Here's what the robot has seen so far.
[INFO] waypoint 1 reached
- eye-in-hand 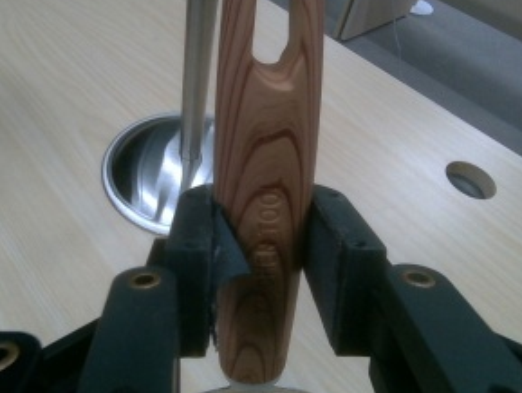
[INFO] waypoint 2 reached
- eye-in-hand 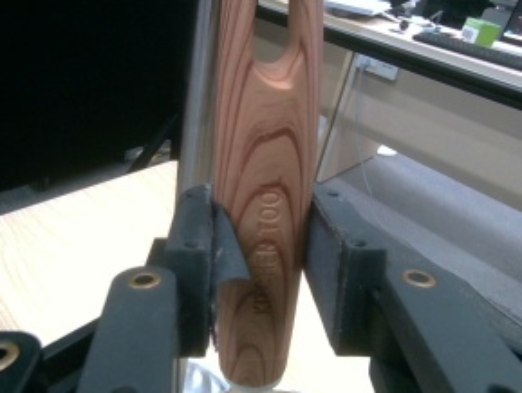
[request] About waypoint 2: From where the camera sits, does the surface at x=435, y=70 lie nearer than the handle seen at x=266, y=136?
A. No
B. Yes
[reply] A
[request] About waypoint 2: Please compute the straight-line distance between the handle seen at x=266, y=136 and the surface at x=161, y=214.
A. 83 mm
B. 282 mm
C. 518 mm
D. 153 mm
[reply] C
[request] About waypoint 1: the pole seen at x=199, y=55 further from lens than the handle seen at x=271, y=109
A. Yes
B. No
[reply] A
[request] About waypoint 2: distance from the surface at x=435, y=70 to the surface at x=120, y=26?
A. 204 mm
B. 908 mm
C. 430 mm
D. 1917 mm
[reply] B
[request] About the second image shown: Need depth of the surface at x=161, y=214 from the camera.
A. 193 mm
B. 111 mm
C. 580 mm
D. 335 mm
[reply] C
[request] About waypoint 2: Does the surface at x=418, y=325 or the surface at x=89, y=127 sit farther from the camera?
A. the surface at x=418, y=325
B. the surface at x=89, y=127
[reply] B
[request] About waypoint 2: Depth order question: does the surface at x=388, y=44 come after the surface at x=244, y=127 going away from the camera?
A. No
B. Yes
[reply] B
